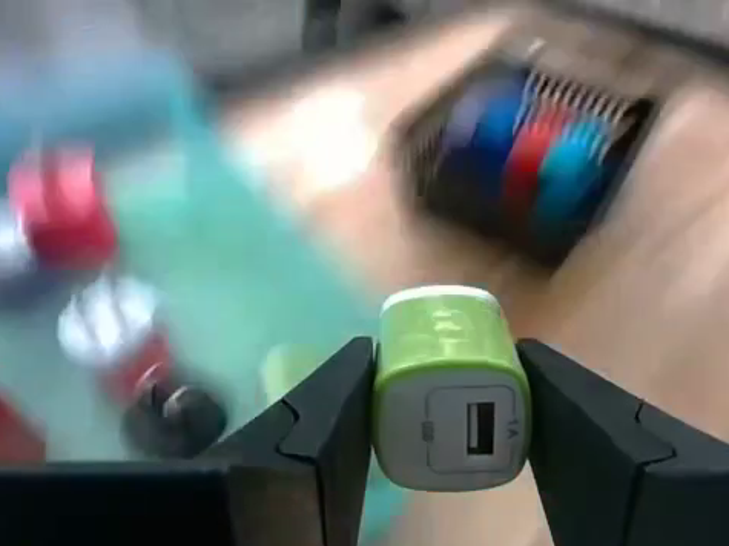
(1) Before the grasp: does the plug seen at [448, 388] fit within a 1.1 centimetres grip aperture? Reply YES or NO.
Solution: NO.
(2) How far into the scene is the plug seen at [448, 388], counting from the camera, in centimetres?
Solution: 8.3 centimetres.
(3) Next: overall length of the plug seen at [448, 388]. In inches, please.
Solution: 1.7 inches.
